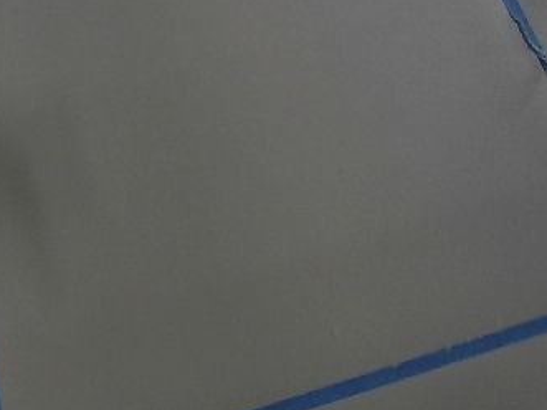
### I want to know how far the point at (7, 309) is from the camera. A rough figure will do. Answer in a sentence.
The point at (7, 309) sits about 48 centimeters away.

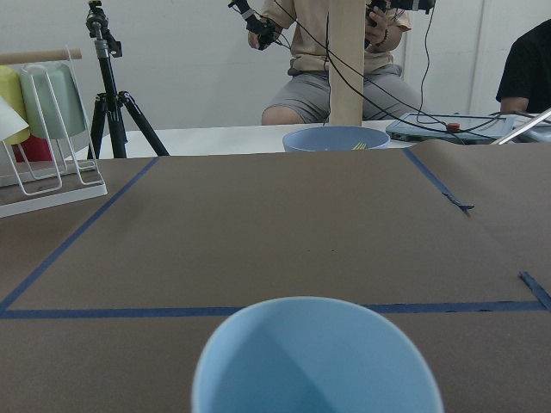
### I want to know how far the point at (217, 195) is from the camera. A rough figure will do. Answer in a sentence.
The point at (217, 195) sits about 50 centimeters away.

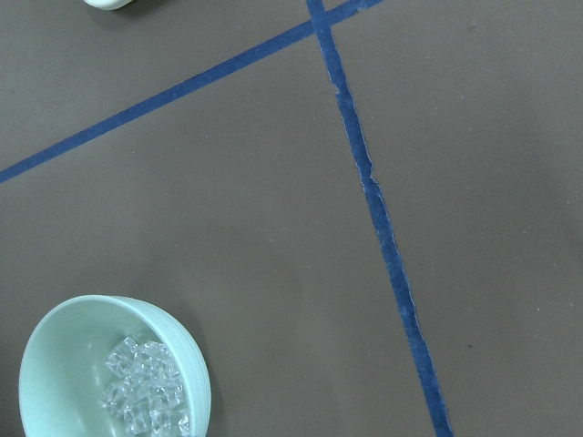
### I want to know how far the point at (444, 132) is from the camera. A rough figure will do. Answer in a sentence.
The point at (444, 132) sits about 24 centimeters away.

